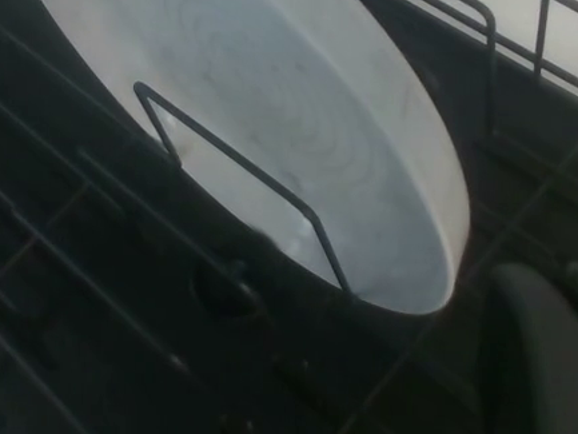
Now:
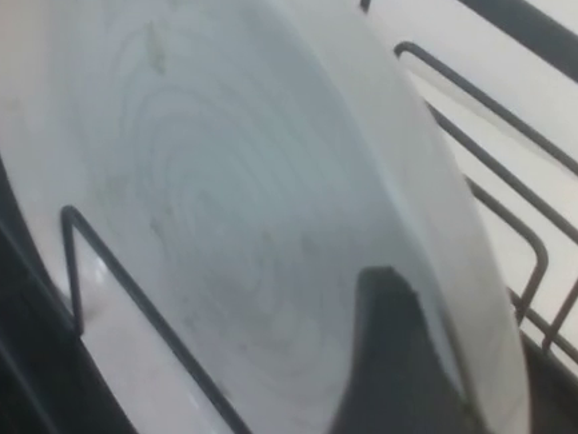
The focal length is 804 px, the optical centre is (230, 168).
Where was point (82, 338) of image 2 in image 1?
[183, 168]
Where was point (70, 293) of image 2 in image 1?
[160, 139]
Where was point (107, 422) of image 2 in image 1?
[217, 220]
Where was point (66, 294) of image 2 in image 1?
[159, 141]
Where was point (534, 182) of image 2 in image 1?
out of view
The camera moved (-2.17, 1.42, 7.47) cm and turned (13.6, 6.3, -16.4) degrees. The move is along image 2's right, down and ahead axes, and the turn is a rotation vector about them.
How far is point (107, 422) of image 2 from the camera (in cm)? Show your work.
In image 1: (217, 220)
Lens distortion: small
Without the rotation = (217, 220) rotated by (-13.6, -6.3, 16.4) degrees = (83, 398)
Shift in x = 83 − 107 = -24 px
Pixels from centre = 83 − 230 = -147 px
Depth = (focal length × move right − pixels from centre × move ahead) ÷ shift = (804 × (-2.17) − (-147) × 7.47) ÷ (-24) = (-1744.68 − (-1098.09)) ÷ (-24) = -646.59 ÷ (-24) = 26.9 cm
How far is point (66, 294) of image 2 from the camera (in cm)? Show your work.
In image 1: (159, 141)
Lens distortion: small
Without the rotation = (159, 141) rotated by (-13.6, -6.3, 16.4) degrees = (51, 300)
Shift in x = 51 − 66 = -15 px
Pixels from centre = 51 − 230 = -179 px
Depth = (focal length × move right − pixels from centre × move ahead) ÷ shift = (804 × (-2.17) − (-179) × 7.47) ÷ (-15) = (-1744.68 − (-1337.13)) ÷ (-15) = -407.55 ÷ (-15) = 27.2 cm
